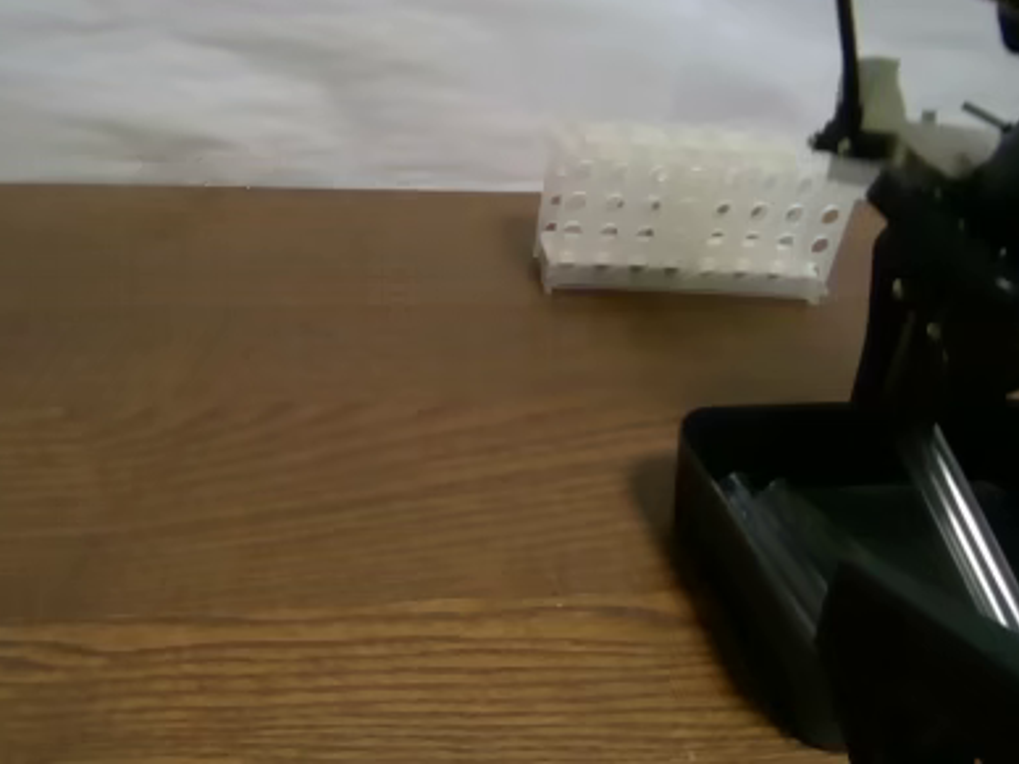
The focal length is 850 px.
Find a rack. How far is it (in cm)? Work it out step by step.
Location: (697, 213)
Endpoints: (538, 205), (848, 217)
Size in pixels = √((848 - 538)² + (217 - 205)²) = 310 px
Physical size ≈ 18.2 cm
Depth = focal length · physical size / size in pixels = 850 · 18.2 / 310 = 49.9 cm
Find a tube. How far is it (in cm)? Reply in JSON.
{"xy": [975, 534], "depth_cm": 31.4}
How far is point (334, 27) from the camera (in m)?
0.584
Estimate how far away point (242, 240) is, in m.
0.560
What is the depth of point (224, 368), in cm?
43.7
